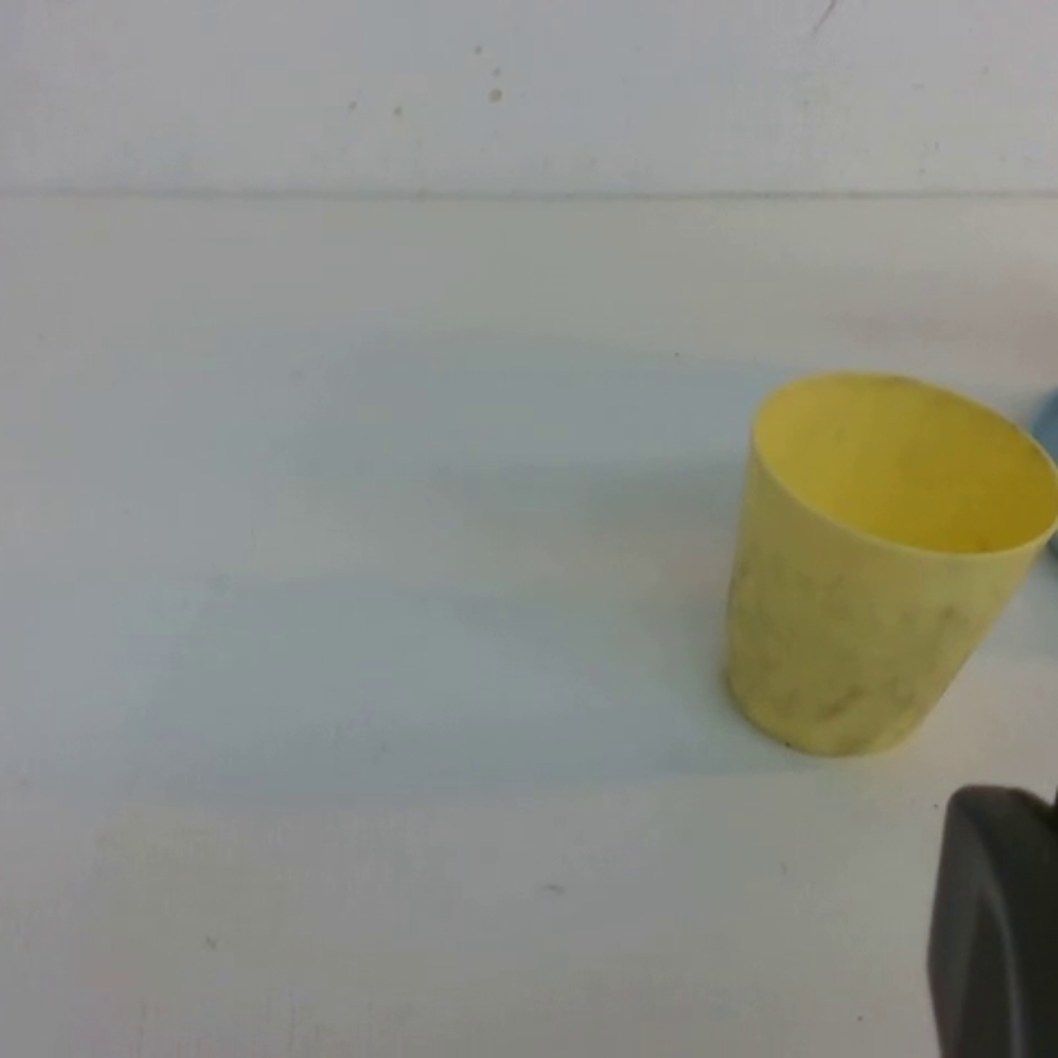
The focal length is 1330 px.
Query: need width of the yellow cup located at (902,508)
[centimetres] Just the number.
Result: 6.8
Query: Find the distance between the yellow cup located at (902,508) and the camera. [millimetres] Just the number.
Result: 379
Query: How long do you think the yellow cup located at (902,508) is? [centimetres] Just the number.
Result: 10.2
